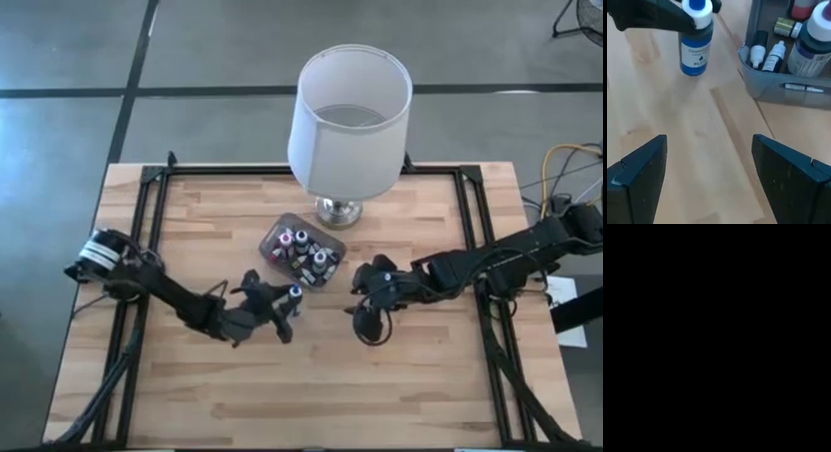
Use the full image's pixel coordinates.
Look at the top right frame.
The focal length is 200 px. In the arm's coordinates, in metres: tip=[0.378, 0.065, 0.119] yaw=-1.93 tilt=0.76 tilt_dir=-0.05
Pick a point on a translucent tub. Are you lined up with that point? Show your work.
Translucent tub: pixel (808, 93)
Going straight down, the gripper lands at: (736, 167)
Gap right in the image ≈ 0.076 m
Gap up in the image ≈ 0.064 m
Image right, in the arm's axes = (cos(yaw), sin(yaw)) = (cos(-1.93), sin(-1.93)) = (-0.352, -0.936)
Image up, in the arm's axes = (-sin(yaw), cos(yaw)) = (0.936, -0.352)
Move = gap right * image right + gap up * image up = 0.076 * (-0.352, -0.936) + 0.064 * (0.936, -0.352) = (0.033, -0.094) m
New position = tip + move = (0.378, 0.065) + (0.033, -0.094) = (0.411, -0.029) m
Length of the move = sqrt(0.033^2 + (-0.094)^2) = 0.100 m
Lined up (within 0.02 m)? 0.100 >= 0.02, so no
